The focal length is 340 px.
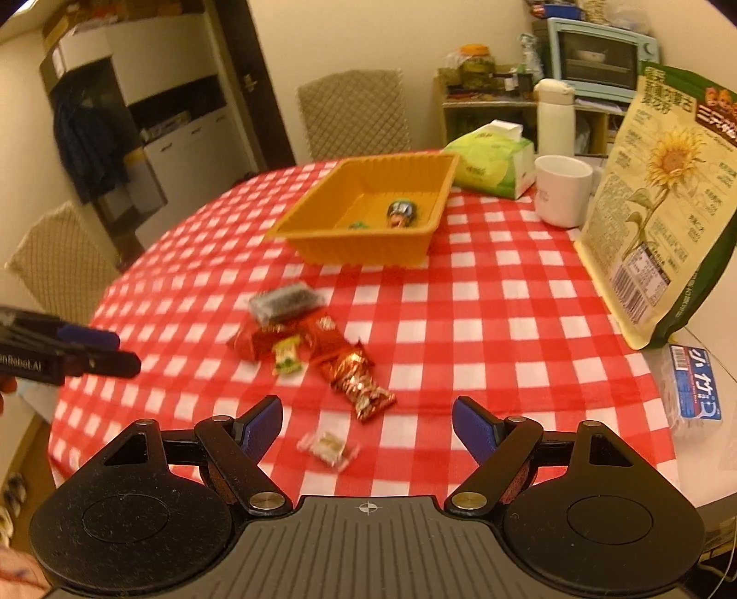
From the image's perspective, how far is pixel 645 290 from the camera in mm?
241

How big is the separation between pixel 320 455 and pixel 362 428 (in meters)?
0.04

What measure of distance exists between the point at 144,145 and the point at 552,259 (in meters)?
2.68

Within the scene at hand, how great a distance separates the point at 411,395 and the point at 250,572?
252 millimetres

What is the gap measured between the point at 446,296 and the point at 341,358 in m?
0.14

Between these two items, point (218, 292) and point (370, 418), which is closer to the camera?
point (370, 418)

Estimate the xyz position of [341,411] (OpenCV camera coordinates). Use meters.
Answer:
(-0.023, 0.078, 0.283)

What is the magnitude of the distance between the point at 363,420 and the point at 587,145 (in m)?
1.31

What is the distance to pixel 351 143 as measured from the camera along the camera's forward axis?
4.176ft

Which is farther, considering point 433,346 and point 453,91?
point 453,91

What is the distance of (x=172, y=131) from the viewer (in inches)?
82.22

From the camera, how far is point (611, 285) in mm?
298

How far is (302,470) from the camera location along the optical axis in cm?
25.3

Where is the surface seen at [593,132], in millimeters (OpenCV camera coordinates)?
(815, -678, 917)

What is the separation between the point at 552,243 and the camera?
1.281ft

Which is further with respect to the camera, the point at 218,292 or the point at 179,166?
the point at 179,166

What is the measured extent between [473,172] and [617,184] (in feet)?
0.84

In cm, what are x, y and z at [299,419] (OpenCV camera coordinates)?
(-6.0, 8.8, 28.7)

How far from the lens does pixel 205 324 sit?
418 mm

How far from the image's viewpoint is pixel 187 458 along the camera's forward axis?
81mm

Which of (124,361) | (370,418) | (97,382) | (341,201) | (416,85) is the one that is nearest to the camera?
(124,361)

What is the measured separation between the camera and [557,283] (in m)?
0.34

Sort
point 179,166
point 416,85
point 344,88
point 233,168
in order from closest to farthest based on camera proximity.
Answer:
point 344,88
point 416,85
point 179,166
point 233,168
